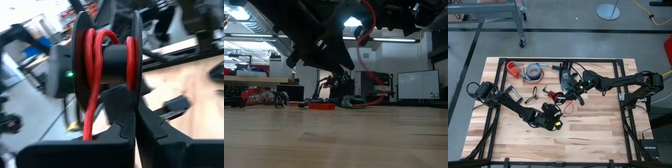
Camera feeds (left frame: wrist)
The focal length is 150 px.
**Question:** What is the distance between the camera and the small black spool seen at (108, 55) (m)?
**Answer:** 0.104 meters

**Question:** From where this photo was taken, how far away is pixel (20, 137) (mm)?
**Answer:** 2531 millimeters

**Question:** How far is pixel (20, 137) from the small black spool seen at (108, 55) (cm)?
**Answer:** 298.0 centimeters

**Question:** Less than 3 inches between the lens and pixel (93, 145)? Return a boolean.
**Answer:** true

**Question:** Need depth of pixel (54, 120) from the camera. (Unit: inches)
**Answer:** 94.7 inches

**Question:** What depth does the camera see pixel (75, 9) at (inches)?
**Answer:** 21.5 inches

